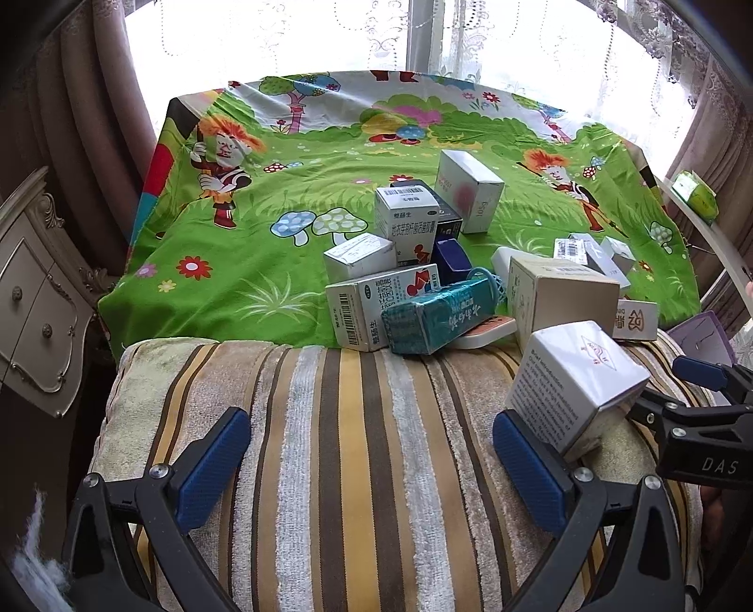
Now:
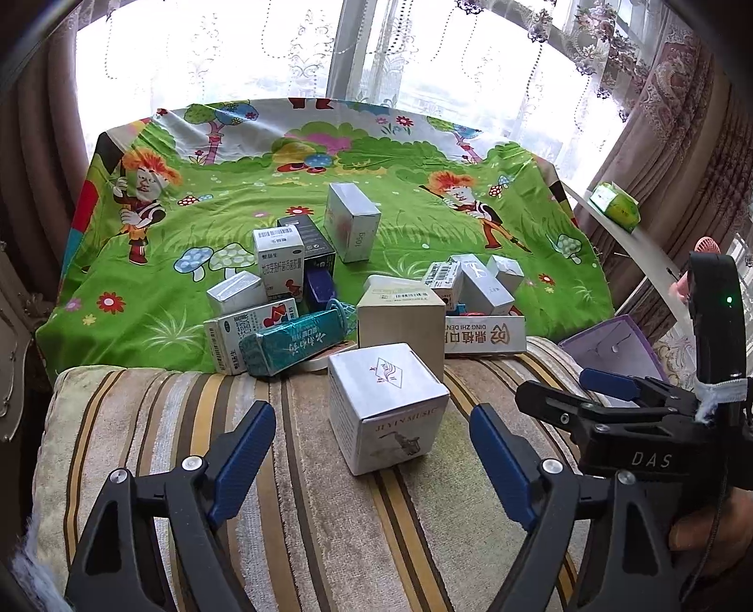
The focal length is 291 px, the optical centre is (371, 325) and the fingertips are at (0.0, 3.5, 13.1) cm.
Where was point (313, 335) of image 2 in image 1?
[470, 307]
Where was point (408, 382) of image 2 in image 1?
[619, 364]
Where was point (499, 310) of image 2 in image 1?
[622, 295]
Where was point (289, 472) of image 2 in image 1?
[475, 476]
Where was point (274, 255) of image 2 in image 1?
[407, 215]
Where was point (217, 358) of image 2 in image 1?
[346, 330]
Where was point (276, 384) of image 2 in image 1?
[433, 364]
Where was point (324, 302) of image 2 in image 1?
[464, 271]
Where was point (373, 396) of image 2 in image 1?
[598, 379]
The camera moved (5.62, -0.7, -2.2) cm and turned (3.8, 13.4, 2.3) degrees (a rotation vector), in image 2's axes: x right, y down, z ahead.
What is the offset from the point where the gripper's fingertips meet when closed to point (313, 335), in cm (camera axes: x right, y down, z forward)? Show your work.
Same point in image 1: (470, 307)
Lens distortion: small
Corrected for the turn = (470, 307) rotated by (-3.8, -13.4, -2.3) degrees = (398, 324)
Parallax in x = 398 - 313 = 85 px
Pixels from centre = 398 - 371 = 27 px
Depth = (focal length * move right - pixels from centre * move ahead) / parallax = (291 * 5.62 - 27 * (-2.2)) / 85 = (1635.42 - (-59.4)) / 85 = 1694.82 / 85 = 19.9 cm
Right of the camera = (x - centre x) * depth / focal length = (313 - 371) * 19.9 / 291 = -4.0 cm
Down from the camera = (y - centre y) * depth / focal length = (335 - 325) * 19.9 / 291 = 0.7 cm
From the fingertips = (right, down, depth) - fingertips = (-4.0, 0.7, 19.9) - (0.0, 3.5, 13.1) = (-4.0, -2.8, 6.8) cm
If I closed now, would that point be between the fingertips? no
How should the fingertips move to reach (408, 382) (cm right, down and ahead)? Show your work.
Same point in image 1: (619, 364)
Lens distortion: too large to triangulate
Estimated depth ~ 11.8 cm
Right of the camera = (x - centre x) * depth / focal length = (408 - 371) * 11.8 / 291 = 1.5 cm
Down from the camera = (y - centre y) * depth / focal length = (382 - 325) * 11.8 / 291 = 2.3 cm
From the fingertips = (right, down, depth) - fingertips = (1.5, 2.3, 11.8) - (0.0, 3.5, 13.1) = (1.5, -1.2, -1.3) cm
If I closed now, would that point be between the fingertips? maybe
